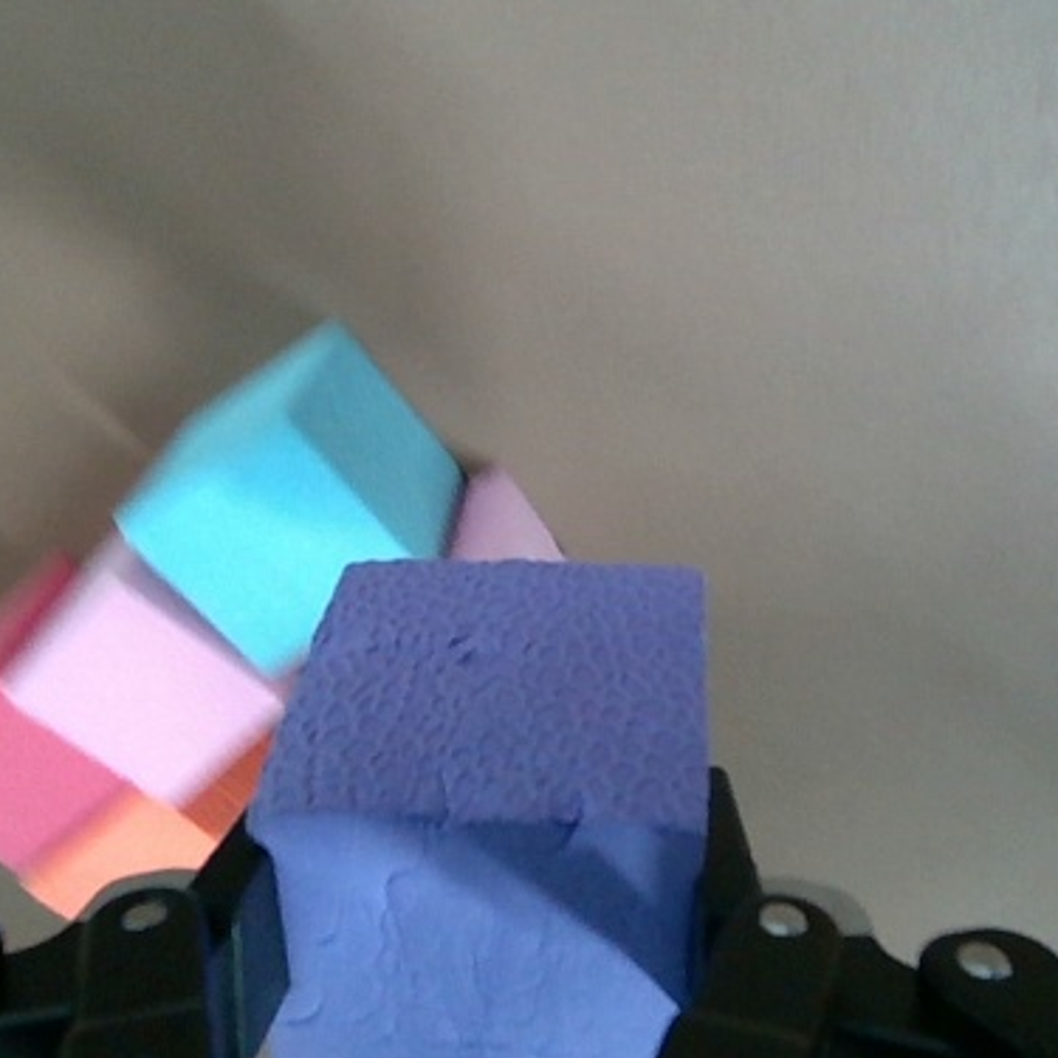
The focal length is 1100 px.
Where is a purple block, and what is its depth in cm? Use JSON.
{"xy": [481, 816], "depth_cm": 12.3}
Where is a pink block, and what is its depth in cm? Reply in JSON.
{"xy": [128, 675], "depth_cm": 30.1}
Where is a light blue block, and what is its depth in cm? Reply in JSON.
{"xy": [311, 472], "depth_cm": 27.3}
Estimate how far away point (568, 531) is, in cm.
34.6
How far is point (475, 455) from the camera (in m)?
0.335
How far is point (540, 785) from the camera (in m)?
0.127
